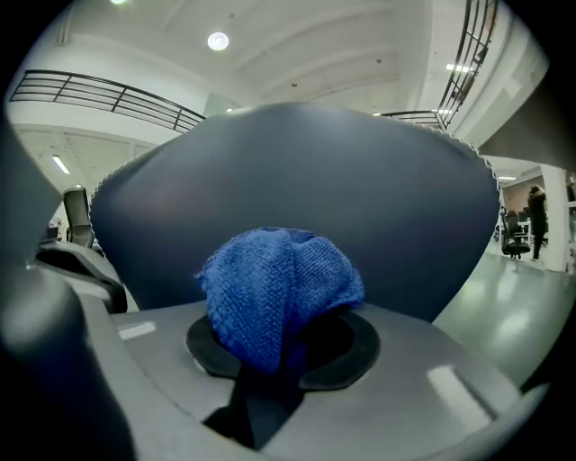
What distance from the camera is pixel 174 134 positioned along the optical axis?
7.015 feet
